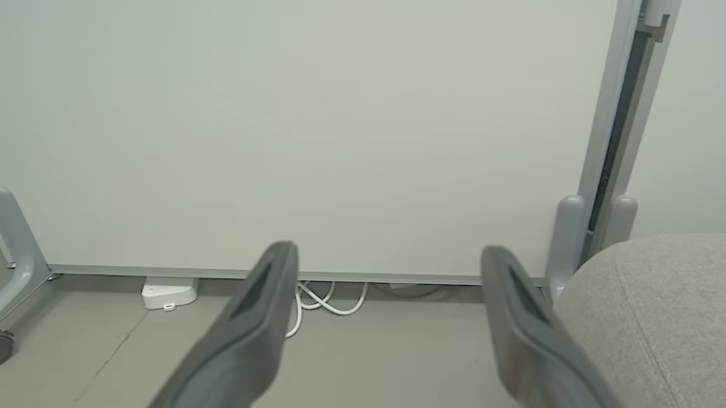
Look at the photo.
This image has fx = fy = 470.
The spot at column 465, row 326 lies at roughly 809 mm from the camera.
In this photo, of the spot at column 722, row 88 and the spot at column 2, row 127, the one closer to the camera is the spot at column 722, row 88.
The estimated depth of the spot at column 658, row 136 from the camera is 649 mm.
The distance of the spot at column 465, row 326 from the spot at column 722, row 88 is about 530 mm.
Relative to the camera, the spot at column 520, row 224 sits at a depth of 746 mm.
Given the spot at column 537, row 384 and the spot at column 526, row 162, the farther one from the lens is the spot at column 526, row 162.
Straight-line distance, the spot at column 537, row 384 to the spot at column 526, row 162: 666 mm.
